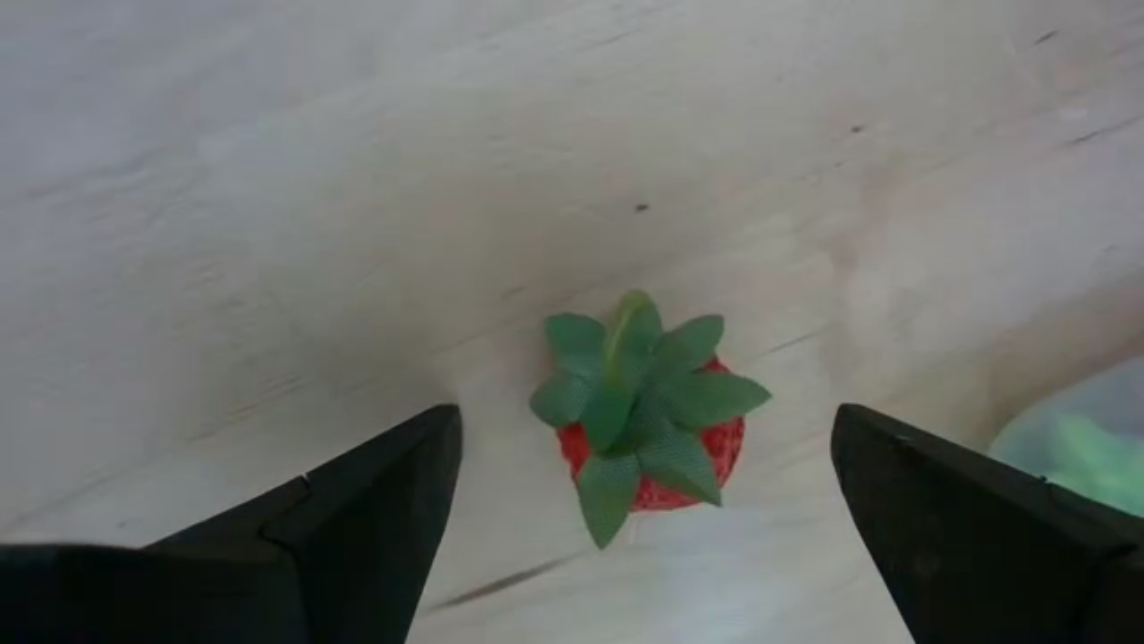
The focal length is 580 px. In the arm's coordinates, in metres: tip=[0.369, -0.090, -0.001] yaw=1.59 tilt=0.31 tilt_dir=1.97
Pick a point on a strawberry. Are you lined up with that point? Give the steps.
Strawberry: at (649, 415)
Spot straight below the gripper: (630, 428)
Error right in the picture ≈ -0.003 m
Error up in the picture ≈ 0.008 m
Picture right, in the arm's axes = (cos(yaw), sin(yaw)) = (cos(1.59), sin(1.59)) = (-0.019, 1.000)
Picture up, in the arm's axes = (-sin(yaw), cos(yaw)) = (-1.000, -0.019)
Move = error right · picture right + error up · picture up = -0.003 · (-0.019, 1.000) + 0.008 · (-1.000, -0.019) = (-0.008, -0.003) m
Goal = tip + move = (0.369, -0.090) + (-0.008, -0.003) = (0.361, -0.093) m
Length of the move = √((-0.008)² + (-0.003)²) = 0.009 m
Lined up (within 0.02 m)? 0.009 < 0.02, so yes
